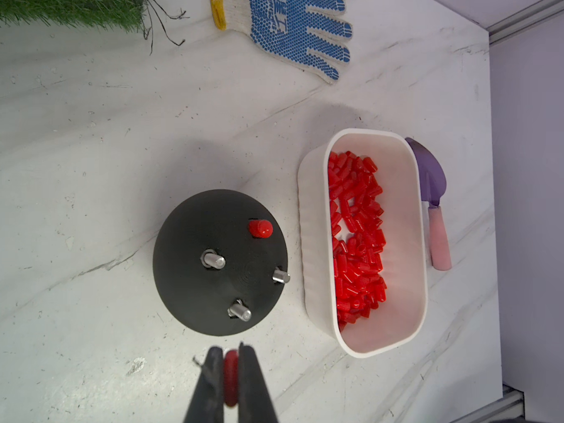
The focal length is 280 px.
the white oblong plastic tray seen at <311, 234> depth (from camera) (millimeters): 343
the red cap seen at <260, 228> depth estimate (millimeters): 197
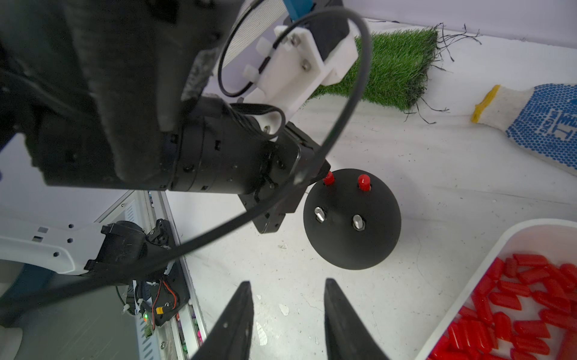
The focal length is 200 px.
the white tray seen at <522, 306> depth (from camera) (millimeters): 210
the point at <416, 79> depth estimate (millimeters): 342
